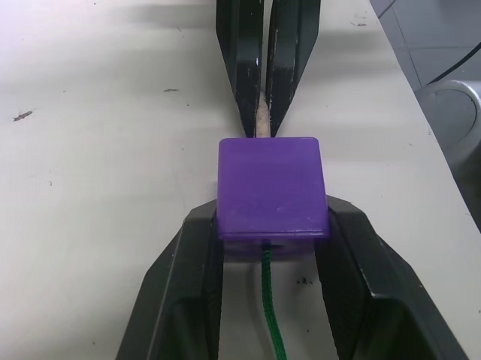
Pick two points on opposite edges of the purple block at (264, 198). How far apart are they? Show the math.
True size ≈ 2.9 cm
Edge pixels: (217, 198), (326, 198)
Size in the image = 326 - 217 = 109 px
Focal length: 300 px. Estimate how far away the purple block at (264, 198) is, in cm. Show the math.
Depth = focal length × true size / size in the image = 300 × 2.9 / 109 = 8.0 cm
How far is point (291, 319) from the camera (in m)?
0.088
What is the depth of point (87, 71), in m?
0.138
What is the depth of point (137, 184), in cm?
11.2
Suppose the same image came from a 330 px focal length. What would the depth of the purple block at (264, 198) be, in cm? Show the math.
Depth = focal length × true size / size in the image = 330 × 2.9 / 109 = 8.8 cm
